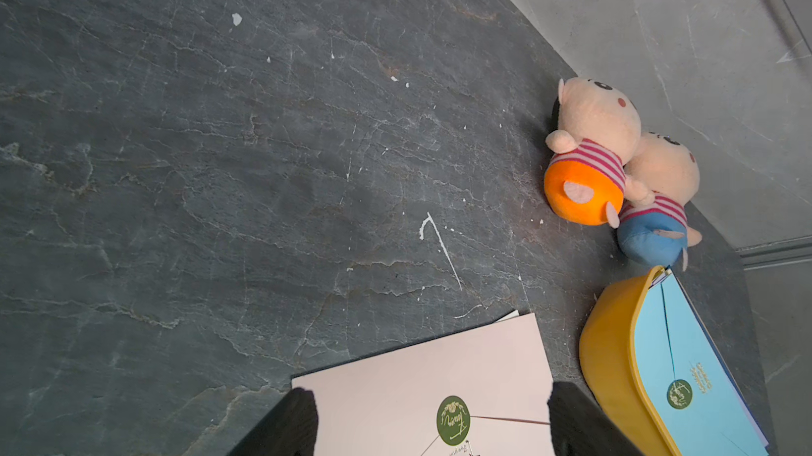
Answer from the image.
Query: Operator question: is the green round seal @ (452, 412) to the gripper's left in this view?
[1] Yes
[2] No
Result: 2
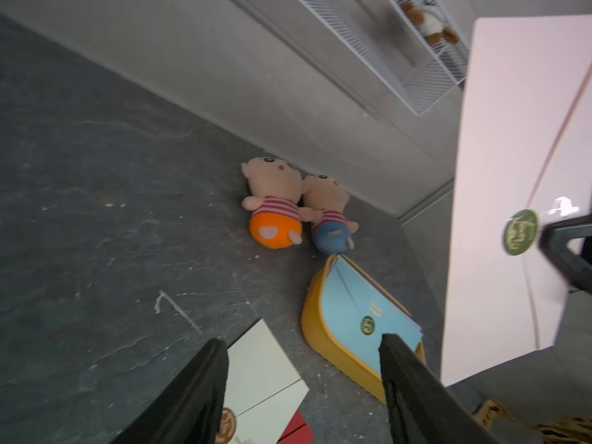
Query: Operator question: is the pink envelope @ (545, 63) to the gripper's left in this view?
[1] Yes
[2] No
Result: 2
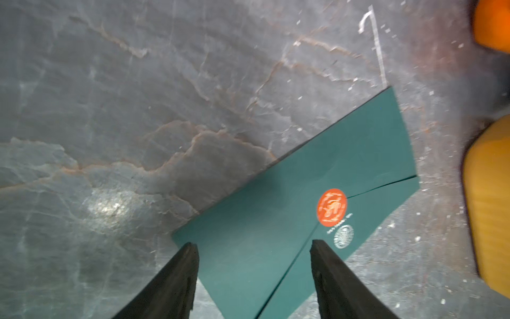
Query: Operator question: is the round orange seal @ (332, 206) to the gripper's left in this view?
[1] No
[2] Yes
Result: 1
